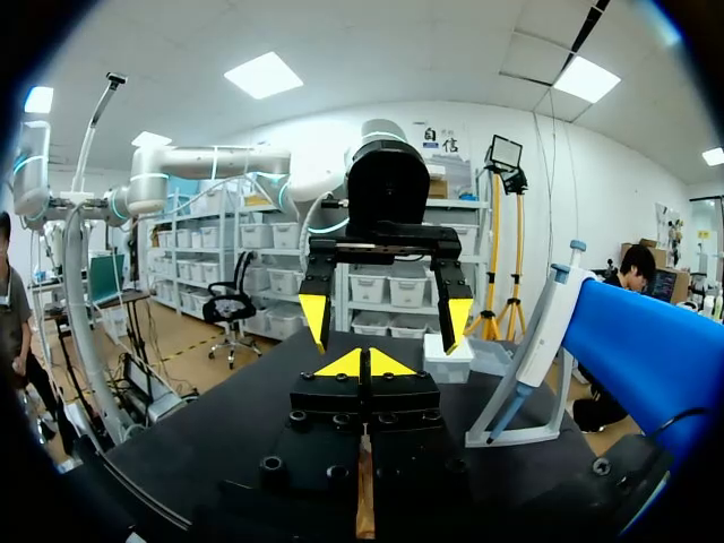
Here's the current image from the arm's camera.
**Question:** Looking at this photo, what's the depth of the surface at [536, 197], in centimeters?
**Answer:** Depth: 192.0 cm.

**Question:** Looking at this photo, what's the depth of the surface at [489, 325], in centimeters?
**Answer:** Depth: 157.4 cm.

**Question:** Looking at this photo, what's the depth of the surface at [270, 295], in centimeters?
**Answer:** Depth: 211.0 cm.

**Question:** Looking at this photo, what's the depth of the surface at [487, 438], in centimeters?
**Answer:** Depth: 24.9 cm.

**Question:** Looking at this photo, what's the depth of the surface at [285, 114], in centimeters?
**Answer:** Depth: 242.9 cm.

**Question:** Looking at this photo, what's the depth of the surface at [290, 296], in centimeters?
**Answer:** Depth: 205.8 cm.

